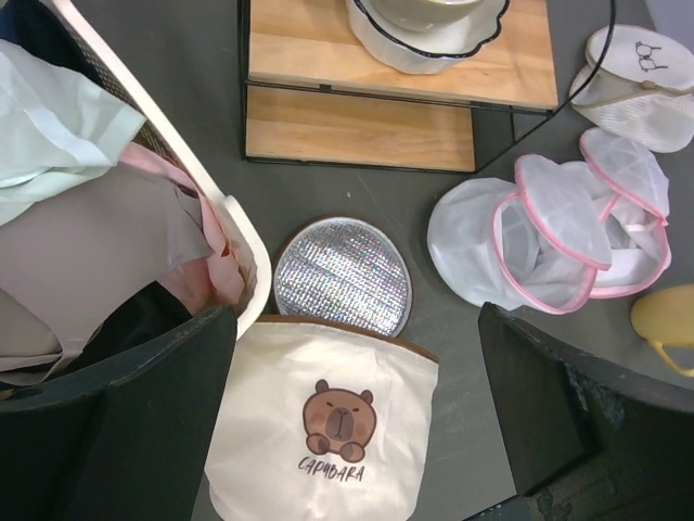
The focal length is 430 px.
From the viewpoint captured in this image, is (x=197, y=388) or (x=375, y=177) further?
(x=375, y=177)

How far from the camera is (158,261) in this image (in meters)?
0.334

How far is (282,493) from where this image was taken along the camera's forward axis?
0.310 meters

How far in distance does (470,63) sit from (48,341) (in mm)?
401

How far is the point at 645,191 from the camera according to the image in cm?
53.5

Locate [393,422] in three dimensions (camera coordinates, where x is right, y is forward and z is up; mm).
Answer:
(34, 356, -136)

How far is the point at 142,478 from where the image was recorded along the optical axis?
0.087 metres

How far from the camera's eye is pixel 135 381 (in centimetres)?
8.4

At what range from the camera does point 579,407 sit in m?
0.082

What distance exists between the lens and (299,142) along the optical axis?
496 mm

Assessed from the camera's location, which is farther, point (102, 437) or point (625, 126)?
point (625, 126)

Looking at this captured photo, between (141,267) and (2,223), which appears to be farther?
(141,267)

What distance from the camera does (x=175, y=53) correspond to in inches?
19.42

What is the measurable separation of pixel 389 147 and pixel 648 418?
0.487 metres

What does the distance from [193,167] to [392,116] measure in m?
0.291

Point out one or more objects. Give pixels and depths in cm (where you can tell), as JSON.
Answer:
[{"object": "cloth", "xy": [325, 435], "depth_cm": 32.9}, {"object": "mesh bags", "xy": [553, 233]}, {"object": "disc", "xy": [342, 274], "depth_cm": 48.7}]

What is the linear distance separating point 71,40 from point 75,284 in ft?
0.707

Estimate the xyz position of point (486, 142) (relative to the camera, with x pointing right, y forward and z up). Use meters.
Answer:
(0.177, 0.560, 0.157)
